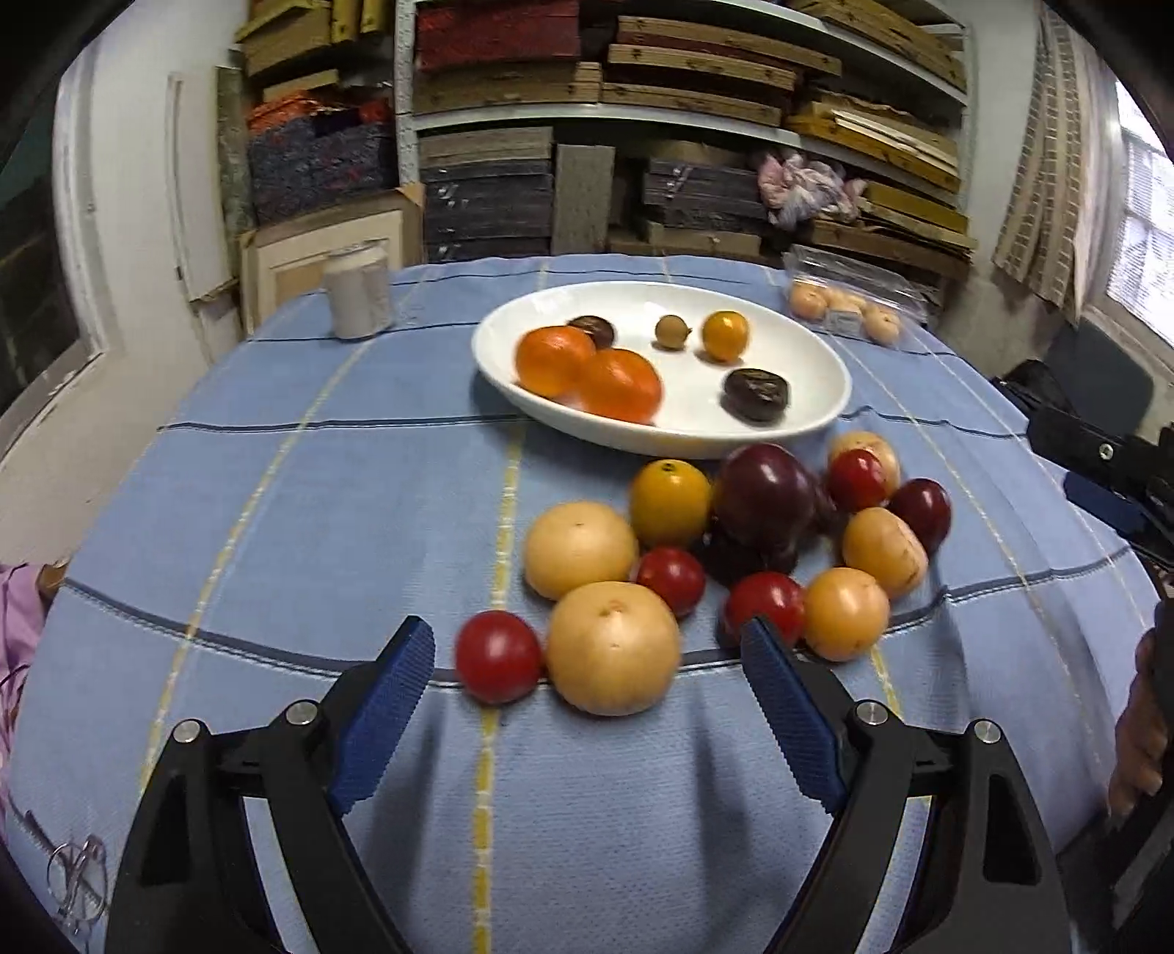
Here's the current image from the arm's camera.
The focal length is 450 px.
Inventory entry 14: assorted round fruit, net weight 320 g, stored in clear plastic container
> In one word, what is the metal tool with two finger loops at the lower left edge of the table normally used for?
Cutting
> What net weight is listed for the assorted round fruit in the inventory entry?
320 g
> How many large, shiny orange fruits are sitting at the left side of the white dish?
Two
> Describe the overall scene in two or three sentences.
A gripper with blue-padded fingers reaches over a table covered with a blue, striped cloth, where red, yellow and dark purple fruits are grouped together. Behind them is a white dish holding more fruit, with a clear plastic container further back. Shelves stacked with boxes and boards fill the back of the room, and there is a curtained window on the right.
> distance from camera to the blue checked tablecloth at (x=293, y=514)?
8.1 inches
> Estimate the camera's range to the red tomato at (x=499, y=657).
5.3 inches
